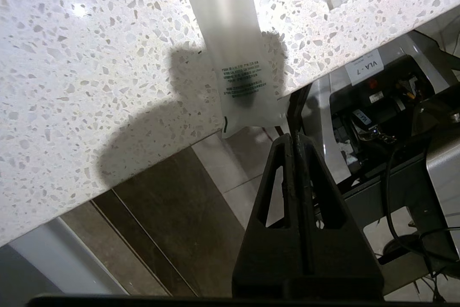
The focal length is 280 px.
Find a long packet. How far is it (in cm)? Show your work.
Position in the image: (240, 72)
Endpoints: (214, 67), (268, 54)
Size in the image = √((268 - 214)² + (67 - 54)²) = 56 px
Actual size ≈ 3.2 cm
Depth = focal length × actual size / size in the image = 280 × 3.2 / 56 = 16.0 cm
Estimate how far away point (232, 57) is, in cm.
15.1
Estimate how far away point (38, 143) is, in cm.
17.0
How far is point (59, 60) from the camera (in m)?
0.156
